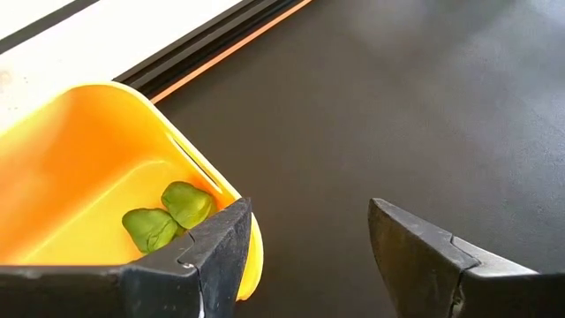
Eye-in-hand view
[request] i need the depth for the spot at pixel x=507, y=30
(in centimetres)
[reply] I'd say 27.4 cm.
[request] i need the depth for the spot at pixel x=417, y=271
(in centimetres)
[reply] I'd say 7.2 cm.
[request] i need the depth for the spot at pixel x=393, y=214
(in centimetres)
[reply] I'd say 8.7 cm.
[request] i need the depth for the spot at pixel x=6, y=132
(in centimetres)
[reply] I'd say 14.4 cm.
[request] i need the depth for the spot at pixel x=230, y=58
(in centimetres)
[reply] I'd say 25.6 cm.
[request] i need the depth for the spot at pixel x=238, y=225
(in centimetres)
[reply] I'd say 8.5 cm.
